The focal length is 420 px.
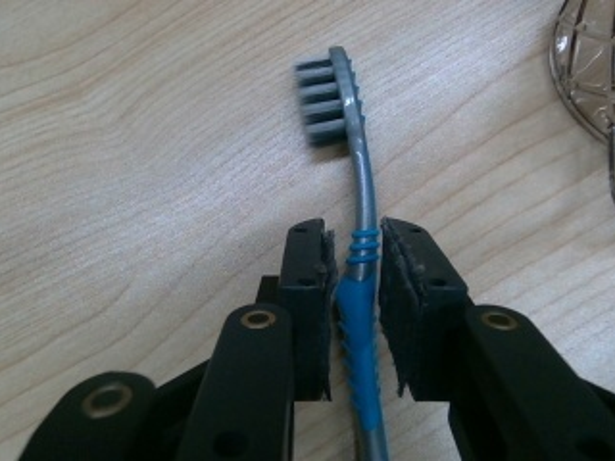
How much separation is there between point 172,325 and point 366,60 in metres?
0.100

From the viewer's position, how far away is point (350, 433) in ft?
0.370

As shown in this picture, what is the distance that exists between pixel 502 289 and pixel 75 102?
14.3cm

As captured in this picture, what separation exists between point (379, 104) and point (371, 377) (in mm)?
81

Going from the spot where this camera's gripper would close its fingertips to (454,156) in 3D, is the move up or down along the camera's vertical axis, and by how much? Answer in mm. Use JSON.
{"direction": "up", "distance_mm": 30}

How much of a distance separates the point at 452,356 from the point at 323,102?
64 mm

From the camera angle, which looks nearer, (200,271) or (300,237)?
(300,237)

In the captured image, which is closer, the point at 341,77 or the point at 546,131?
the point at 341,77

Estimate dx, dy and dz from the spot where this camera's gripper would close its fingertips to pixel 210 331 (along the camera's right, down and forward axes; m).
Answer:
(-0.039, 0.021, 0.006)

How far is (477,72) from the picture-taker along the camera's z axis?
129 mm

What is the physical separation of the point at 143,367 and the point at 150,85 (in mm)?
87

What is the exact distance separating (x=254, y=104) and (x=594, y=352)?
0.399ft

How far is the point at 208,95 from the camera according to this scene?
0.433 feet

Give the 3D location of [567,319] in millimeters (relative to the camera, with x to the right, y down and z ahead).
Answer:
(73, 25, 115)

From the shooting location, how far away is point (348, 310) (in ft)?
0.301

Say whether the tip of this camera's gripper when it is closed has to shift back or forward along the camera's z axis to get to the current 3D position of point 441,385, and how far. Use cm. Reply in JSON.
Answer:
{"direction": "back", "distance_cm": 3.8}

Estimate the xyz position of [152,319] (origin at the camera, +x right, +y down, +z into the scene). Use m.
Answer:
(-0.045, 0.026, 0.121)

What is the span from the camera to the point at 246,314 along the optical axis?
70 millimetres

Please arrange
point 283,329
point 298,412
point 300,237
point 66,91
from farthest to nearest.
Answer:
point 66,91 → point 298,412 → point 300,237 → point 283,329

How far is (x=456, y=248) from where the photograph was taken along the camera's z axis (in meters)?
0.120

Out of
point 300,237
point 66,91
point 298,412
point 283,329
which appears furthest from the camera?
point 66,91

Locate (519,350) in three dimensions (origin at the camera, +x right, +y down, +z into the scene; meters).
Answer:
(0.032, 0.018, 0.062)

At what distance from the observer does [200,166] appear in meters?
0.128

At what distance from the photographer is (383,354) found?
0.329ft

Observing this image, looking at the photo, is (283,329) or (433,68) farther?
(433,68)

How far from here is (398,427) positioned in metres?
0.112

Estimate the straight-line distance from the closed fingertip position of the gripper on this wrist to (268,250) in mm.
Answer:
25
